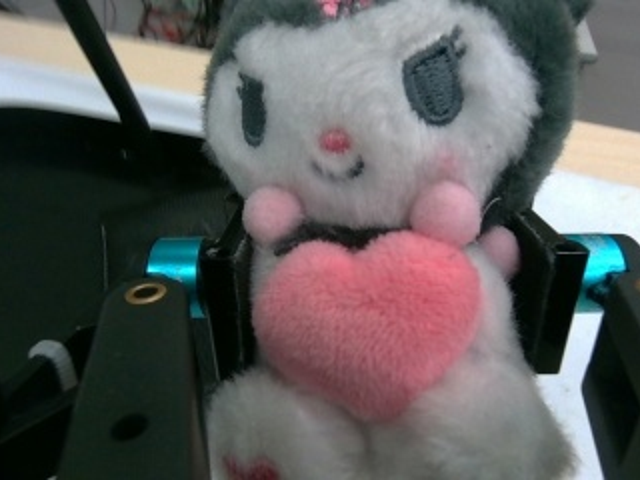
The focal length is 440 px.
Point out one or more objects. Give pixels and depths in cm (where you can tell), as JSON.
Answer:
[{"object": "black tray", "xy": [15, 231], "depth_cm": 24.2}, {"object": "plush toy", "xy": [367, 249]}]

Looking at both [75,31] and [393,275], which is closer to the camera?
[393,275]

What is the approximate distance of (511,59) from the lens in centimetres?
7.5

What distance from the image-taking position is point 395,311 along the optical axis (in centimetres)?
6.8

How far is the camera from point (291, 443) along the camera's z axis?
71 millimetres

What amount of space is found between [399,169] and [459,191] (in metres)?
0.011

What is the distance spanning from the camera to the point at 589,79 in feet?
4.443

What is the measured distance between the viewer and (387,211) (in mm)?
81

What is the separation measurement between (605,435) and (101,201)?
255mm

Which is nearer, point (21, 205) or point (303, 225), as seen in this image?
point (303, 225)

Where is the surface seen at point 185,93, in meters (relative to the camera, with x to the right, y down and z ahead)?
(-0.093, -0.102, 0.304)

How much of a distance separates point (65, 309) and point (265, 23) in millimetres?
190

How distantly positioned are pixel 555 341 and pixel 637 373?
23 millimetres

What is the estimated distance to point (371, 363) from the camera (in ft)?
0.217

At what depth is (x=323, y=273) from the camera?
0.240 feet

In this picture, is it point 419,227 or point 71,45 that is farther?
point 71,45

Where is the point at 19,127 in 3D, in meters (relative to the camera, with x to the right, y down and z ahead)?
(-0.184, -0.069, 0.273)

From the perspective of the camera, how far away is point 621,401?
70 mm
